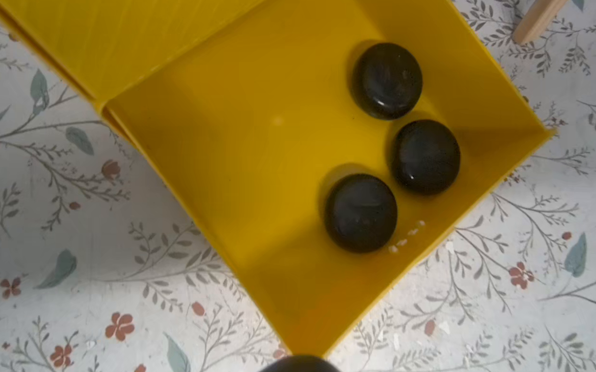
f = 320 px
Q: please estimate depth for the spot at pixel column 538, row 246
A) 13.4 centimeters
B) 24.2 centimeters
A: B) 24.2 centimeters
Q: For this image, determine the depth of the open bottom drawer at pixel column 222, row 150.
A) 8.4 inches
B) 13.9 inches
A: A) 8.4 inches
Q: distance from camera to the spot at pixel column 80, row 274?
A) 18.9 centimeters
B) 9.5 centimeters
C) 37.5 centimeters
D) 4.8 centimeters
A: A) 18.9 centimeters
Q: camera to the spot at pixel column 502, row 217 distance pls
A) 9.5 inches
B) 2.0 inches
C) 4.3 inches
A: A) 9.5 inches
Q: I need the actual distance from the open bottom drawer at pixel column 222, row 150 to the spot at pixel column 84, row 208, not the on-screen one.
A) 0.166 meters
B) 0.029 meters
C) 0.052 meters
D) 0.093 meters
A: D) 0.093 meters
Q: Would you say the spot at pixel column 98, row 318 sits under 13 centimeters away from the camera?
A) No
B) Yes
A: A) No
